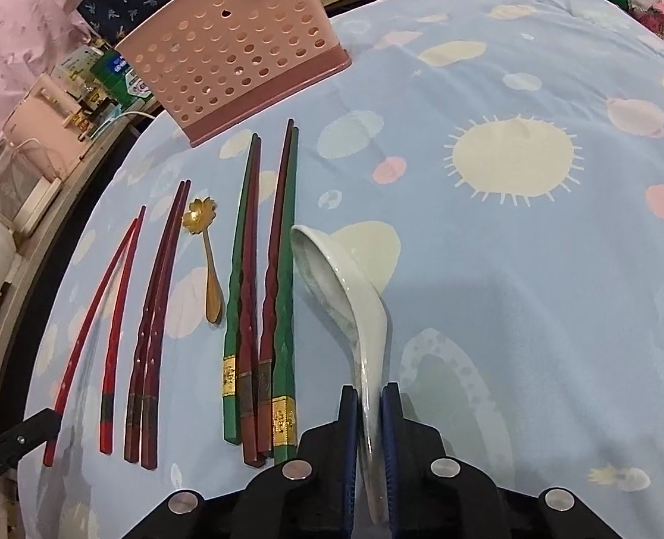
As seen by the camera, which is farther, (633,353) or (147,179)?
(147,179)

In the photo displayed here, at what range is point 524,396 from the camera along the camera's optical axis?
10.0cm

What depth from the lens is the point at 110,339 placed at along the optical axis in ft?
0.75

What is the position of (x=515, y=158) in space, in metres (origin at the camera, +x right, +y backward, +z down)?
(0.084, -0.153, -0.054)

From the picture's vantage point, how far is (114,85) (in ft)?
2.27

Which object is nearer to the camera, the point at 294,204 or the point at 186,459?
the point at 186,459

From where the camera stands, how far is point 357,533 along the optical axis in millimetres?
98

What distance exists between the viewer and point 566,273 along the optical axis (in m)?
0.11

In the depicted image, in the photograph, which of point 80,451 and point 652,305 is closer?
point 652,305

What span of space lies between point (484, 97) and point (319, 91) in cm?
14.9

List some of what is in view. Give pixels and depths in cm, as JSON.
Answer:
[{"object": "cloth", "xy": [576, 276], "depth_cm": 11.2}, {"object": "white spoon", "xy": [335, 287], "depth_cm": 15.4}, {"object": "pink basket", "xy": [231, 55], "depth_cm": 28.7}]

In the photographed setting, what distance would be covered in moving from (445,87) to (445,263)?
136 mm

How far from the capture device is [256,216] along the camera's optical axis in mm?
219

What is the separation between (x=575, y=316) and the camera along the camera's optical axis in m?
0.10

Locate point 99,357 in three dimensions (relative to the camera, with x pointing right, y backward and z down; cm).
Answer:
(-17.9, -23.4, 6.1)

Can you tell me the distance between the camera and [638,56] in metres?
0.16

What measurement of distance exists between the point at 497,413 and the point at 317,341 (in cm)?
7.7

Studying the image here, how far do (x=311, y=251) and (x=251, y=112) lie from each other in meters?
0.22
